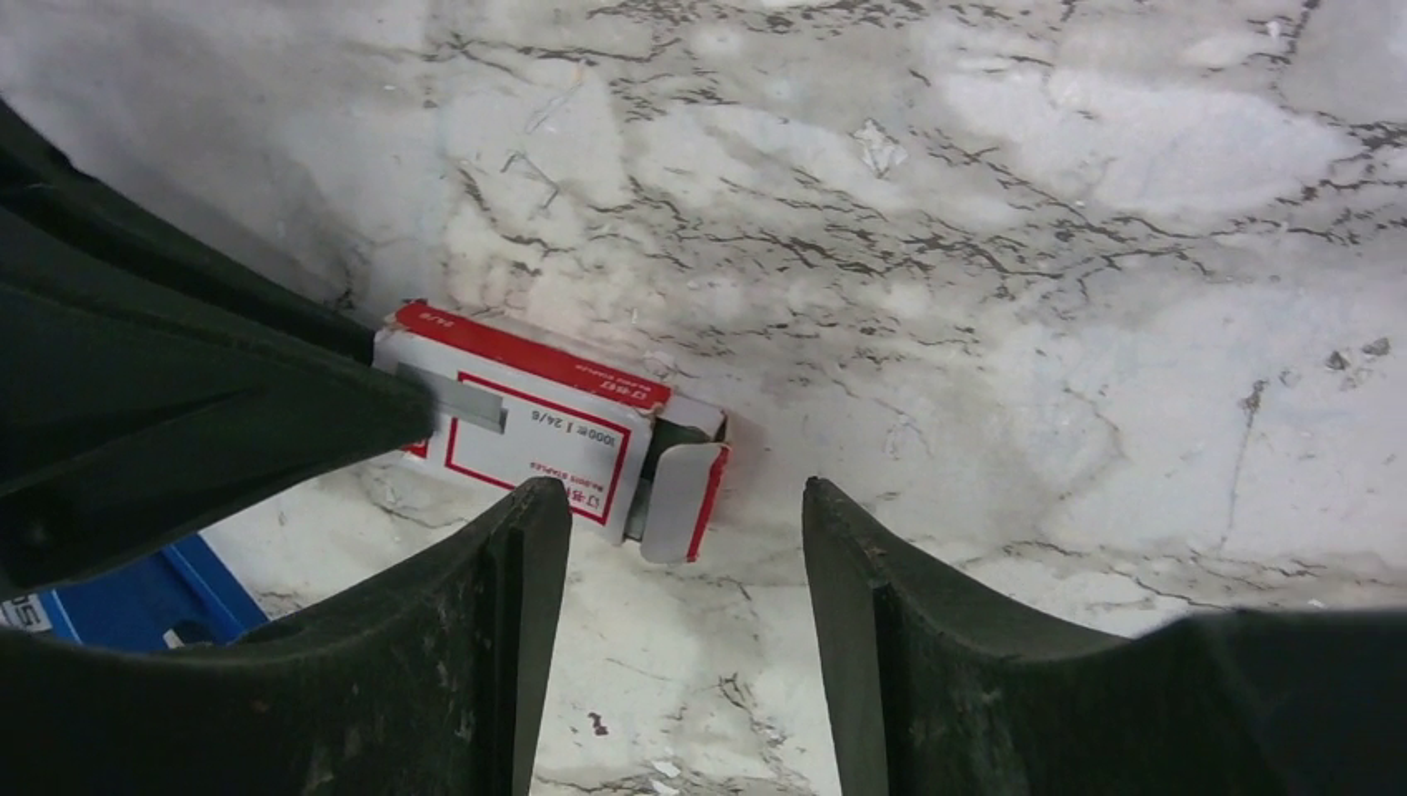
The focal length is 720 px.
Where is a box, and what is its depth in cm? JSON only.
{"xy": [550, 413], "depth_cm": 16.6}
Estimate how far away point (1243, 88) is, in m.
0.14
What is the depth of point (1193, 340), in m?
0.15
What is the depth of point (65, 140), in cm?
17.6
